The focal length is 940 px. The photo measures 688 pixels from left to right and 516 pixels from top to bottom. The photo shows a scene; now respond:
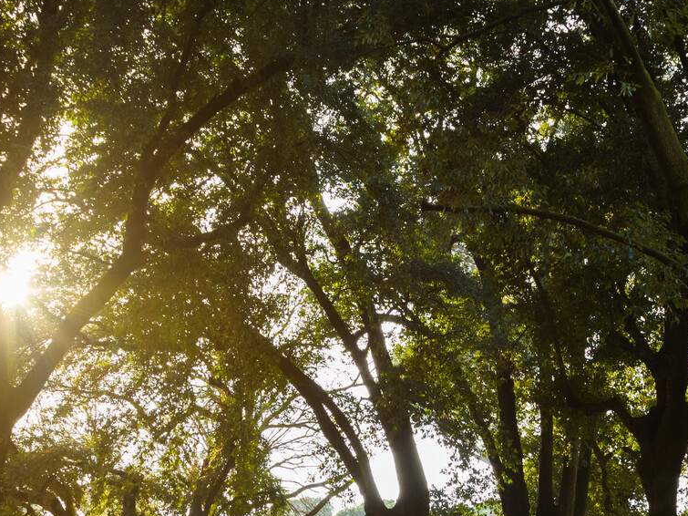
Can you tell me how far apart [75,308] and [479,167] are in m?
4.85

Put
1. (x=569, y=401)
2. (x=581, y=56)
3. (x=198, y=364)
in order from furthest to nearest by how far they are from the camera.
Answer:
(x=198, y=364) → (x=569, y=401) → (x=581, y=56)

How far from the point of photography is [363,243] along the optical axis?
11339mm

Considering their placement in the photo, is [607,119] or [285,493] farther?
[285,493]

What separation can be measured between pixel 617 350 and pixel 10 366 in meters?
7.75

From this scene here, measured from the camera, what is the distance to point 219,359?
48.9 feet

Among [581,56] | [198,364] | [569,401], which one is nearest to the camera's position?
[581,56]

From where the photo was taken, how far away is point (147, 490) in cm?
1548

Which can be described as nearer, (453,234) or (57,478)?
(453,234)

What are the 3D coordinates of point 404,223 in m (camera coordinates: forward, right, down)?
(10.27, 0.68, -0.35)

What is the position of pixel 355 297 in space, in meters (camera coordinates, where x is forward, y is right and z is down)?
(12.88, 0.19, 0.57)

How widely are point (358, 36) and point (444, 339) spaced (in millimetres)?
4691

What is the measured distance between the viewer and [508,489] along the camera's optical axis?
46.4ft

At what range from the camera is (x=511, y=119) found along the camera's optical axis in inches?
428

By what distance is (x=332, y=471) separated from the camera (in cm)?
1706

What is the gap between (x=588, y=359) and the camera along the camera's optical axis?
13.4 metres

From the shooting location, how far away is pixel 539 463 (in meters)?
14.5

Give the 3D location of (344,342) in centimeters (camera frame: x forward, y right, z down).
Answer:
(1384, 4, 127)

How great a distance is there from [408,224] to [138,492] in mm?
7604

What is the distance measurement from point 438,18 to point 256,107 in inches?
89.1

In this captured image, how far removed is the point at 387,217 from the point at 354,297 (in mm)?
3038

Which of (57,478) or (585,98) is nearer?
(585,98)

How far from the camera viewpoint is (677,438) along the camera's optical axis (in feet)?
38.6
